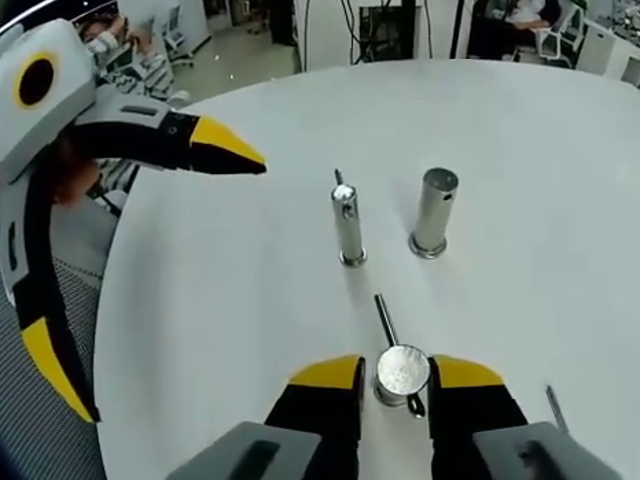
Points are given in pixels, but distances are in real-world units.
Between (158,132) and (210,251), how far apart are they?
109 millimetres

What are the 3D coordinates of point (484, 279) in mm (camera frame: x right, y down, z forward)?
(108, 27, 170)

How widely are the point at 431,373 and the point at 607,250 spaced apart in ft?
0.700

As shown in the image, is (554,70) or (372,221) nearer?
(372,221)

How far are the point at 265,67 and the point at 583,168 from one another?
2.671m

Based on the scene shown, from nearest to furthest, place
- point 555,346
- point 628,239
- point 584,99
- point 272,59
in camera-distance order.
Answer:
point 555,346, point 628,239, point 584,99, point 272,59

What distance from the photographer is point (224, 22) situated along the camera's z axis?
3.815 m

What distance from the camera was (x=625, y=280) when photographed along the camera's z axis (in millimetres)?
135

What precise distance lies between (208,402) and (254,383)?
0.121ft

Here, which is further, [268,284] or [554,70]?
[554,70]

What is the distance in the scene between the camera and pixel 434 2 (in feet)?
4.032

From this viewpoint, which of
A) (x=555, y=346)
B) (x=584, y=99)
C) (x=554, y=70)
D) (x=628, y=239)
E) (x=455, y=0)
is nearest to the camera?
(x=555, y=346)

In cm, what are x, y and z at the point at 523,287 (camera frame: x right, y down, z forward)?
(13.6, 3.4, 16.0)

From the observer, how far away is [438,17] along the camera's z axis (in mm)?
1296

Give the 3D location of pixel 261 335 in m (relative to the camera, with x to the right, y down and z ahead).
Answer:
(-0.039, 0.060, 0.177)

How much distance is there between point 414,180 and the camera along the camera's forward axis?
9.13 inches

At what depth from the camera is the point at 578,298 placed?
5.63 inches

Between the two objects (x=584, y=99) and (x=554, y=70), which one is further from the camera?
(x=554, y=70)

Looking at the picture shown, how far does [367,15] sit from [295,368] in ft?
7.352

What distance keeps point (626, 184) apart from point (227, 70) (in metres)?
3.067

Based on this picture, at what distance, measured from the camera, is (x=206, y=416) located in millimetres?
149

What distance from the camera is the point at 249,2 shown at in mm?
2956

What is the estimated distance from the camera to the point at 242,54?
2.717 metres
